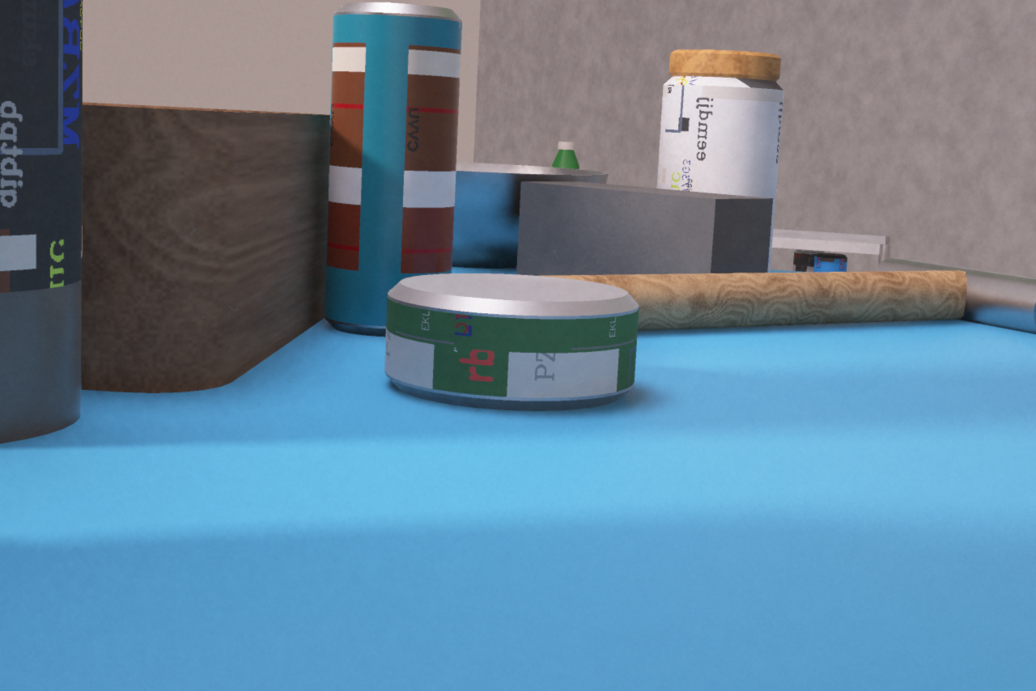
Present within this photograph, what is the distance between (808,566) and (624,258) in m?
0.477

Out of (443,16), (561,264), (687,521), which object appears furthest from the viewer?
(561,264)

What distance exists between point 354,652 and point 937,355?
0.431m

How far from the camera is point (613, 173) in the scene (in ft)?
16.517

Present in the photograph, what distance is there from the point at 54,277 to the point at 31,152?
3.5 centimetres

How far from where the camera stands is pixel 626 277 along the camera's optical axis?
2.088 ft

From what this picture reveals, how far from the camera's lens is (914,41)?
150.81 inches

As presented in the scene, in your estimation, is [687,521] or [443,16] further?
[443,16]

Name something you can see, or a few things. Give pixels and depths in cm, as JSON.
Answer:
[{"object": "block", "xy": [639, 231], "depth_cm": 76.9}, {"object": "hammer", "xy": [830, 297], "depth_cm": 68.7}]

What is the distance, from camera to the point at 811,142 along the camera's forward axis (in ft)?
13.722

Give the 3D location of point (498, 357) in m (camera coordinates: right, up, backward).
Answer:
(-0.006, -0.004, -0.454)

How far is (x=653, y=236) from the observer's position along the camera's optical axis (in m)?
0.763

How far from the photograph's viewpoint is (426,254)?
0.595 m

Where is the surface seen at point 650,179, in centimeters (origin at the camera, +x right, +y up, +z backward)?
(44.1, 55.5, -485.5)

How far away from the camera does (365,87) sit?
22.86 inches

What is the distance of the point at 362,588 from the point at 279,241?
0.926 ft

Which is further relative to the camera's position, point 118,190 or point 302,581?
point 118,190

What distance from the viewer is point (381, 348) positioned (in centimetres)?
56.9
